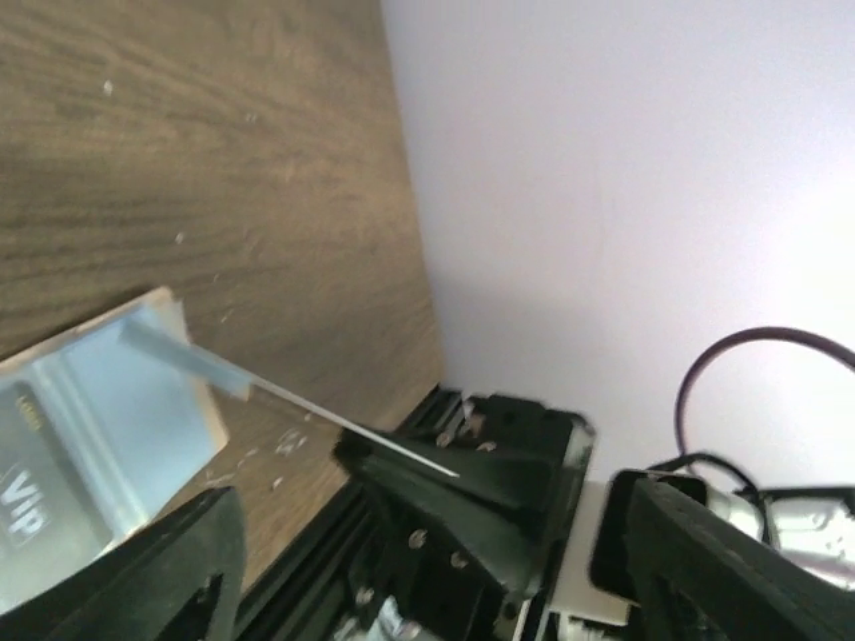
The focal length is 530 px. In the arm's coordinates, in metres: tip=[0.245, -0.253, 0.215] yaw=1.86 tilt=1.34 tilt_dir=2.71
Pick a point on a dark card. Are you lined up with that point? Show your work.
Dark card: pixel (34, 496)
Going straight down, the gripper lands: left of the picture
Offset right in the picture ~ 0.056 m
Offset up in the picture ~ 0.014 m
Picture right, in the arm's axes = (cos(yaw), sin(yaw)) = (cos(1.86), sin(1.86)) = (-0.285, 0.958)
Picture up, in the arm's axes = (-sin(yaw), cos(yaw)) = (-0.958, -0.285)
Move = offset right * picture right + offset up * picture up = 0.056 * (-0.285, 0.958) + 0.014 * (-0.958, -0.285) = (-0.029, 0.050) m
New position = tip + move = (0.245, -0.253) + (-0.029, 0.050) = (0.216, -0.203) m
Distance to move = sqrt((-0.029)**2 + 0.050**2) = 0.058 m
Lined up (within 0.02 m)? 0.058 >= 0.02, so no
